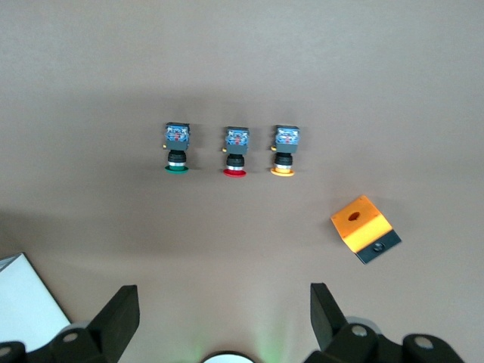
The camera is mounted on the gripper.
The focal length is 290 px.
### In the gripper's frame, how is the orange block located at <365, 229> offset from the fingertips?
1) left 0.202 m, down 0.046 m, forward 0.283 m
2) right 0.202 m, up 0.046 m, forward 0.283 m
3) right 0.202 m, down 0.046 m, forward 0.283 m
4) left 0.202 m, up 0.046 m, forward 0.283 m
3) right 0.202 m, down 0.046 m, forward 0.283 m

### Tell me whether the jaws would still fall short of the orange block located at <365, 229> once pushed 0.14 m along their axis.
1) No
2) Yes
2) Yes

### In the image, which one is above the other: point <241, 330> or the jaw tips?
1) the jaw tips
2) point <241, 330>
1) the jaw tips

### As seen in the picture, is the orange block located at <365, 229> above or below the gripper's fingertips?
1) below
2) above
2) above

